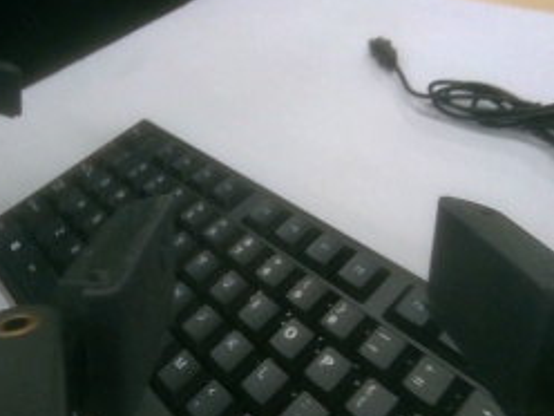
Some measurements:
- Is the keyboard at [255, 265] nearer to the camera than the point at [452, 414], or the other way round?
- The point at [452, 414].
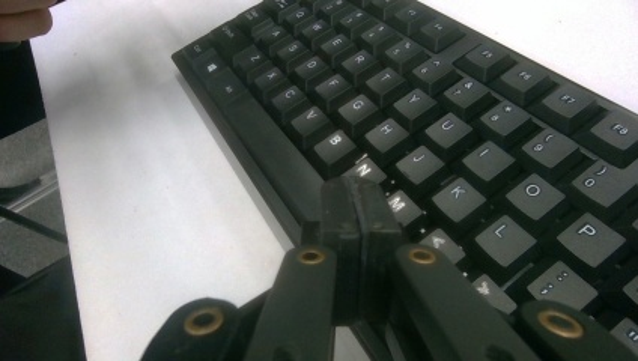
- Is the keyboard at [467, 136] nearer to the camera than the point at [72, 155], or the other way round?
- The keyboard at [467, 136].
